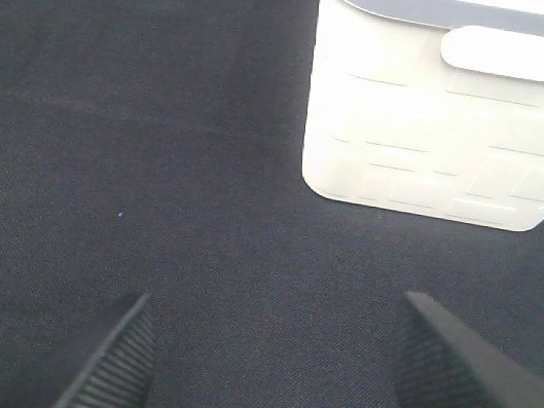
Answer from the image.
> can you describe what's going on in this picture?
a white plastic container with a pattern of short lines on its side sits in the upper right, on a dark cloth-like surface. two blurry, ridged gripper fingers poke in from the bottom corners, and they aren't holding anything. the rest of the surface is mostly bare, apart from a tiny pale speck on the left.
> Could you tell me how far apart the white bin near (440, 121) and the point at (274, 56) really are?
279 millimeters.
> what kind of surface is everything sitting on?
a dark, fabric-like surface
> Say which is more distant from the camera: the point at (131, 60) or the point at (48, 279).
The point at (131, 60).
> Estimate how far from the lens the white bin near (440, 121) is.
347 millimeters.
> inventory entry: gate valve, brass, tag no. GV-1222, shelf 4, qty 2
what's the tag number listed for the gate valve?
the tag number for the gate valve is GV-1222.
